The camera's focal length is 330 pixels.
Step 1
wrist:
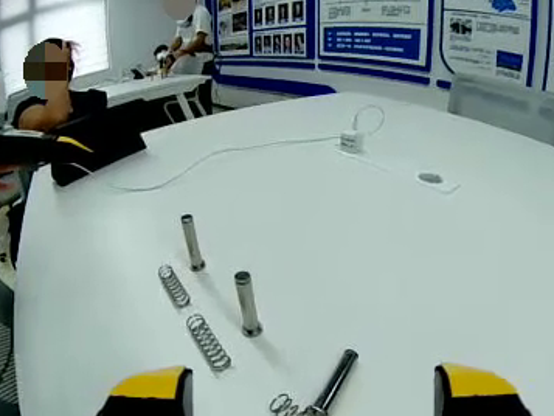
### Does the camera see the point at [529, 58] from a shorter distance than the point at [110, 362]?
No

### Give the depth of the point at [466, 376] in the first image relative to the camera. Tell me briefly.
Roughly 0.078 meters from the viewpoint.

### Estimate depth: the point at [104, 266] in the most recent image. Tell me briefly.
Depth: 0.328 meters.

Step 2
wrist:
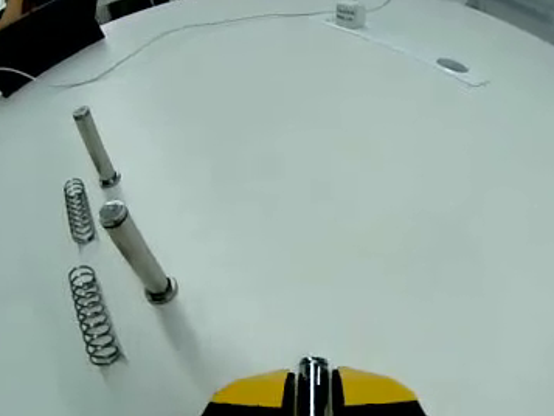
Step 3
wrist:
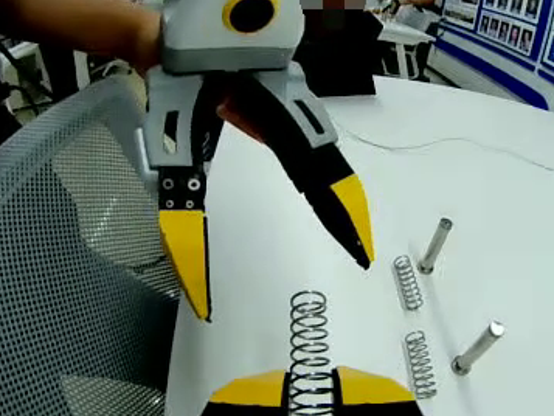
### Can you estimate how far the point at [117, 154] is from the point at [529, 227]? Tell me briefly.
Around 0.479 meters, point to point.

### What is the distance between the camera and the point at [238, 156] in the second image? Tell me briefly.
0.217 meters from the camera.

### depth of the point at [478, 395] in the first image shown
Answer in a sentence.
I'd say 0.068 meters.

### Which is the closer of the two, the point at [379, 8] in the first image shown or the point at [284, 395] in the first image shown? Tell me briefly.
Closer: the point at [284, 395] in the first image shown

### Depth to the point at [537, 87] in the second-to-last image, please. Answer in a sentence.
It's 0.312 meters away.

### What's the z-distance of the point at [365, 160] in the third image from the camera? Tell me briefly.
Somewhere near 0.430 meters.

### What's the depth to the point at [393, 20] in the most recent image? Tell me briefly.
Around 2.285 meters.

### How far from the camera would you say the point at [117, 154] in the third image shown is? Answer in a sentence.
Its depth is about 0.275 meters.

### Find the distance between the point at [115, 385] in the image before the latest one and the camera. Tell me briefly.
Maybe 0.118 meters.

